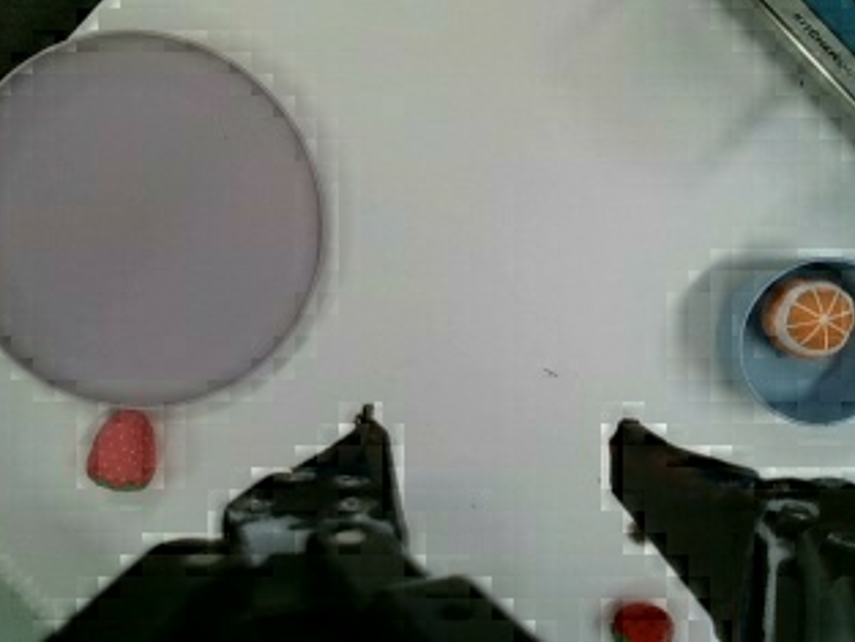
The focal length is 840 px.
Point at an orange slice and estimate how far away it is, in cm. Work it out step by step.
Location: (807, 318)
Edges: (808, 282), (808, 356)
Size in pixels = 356 - 282 = 74 px
True size ≈ 4.6 cm
Distance from the camera = focal length · true size / size in pixels = 840 · 4.6 / 74 = 52.2 cm
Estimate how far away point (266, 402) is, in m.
0.56
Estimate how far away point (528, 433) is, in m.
0.56
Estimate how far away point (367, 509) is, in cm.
12.2
